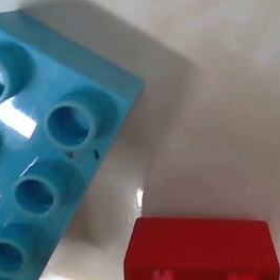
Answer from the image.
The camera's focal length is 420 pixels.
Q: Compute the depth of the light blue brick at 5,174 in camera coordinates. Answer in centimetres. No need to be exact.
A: 9 centimetres
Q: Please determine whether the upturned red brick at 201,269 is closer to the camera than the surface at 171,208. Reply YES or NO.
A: YES
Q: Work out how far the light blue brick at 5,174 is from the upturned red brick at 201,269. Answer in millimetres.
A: 44 millimetres
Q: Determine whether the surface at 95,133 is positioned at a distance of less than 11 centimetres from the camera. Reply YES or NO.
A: YES
